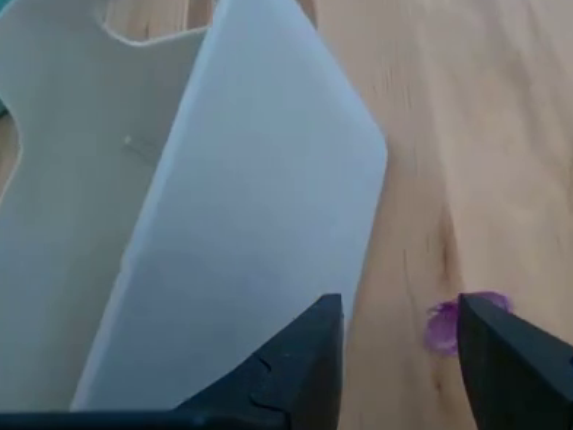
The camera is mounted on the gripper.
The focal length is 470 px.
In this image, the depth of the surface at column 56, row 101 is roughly 203 millimetres.
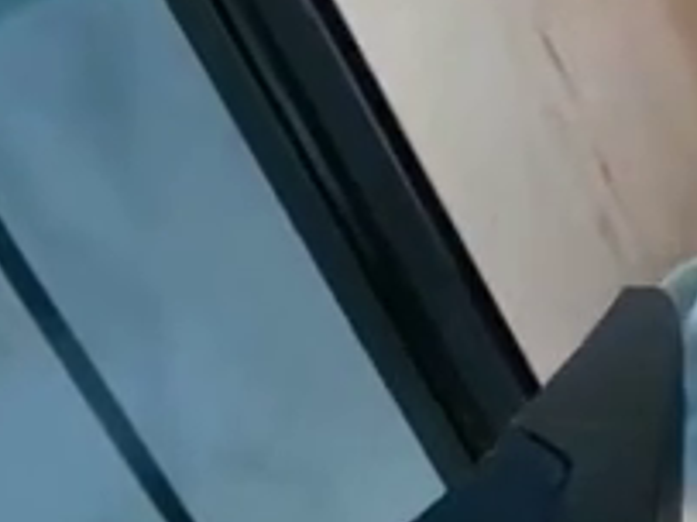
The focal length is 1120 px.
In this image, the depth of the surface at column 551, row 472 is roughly 68 millimetres.
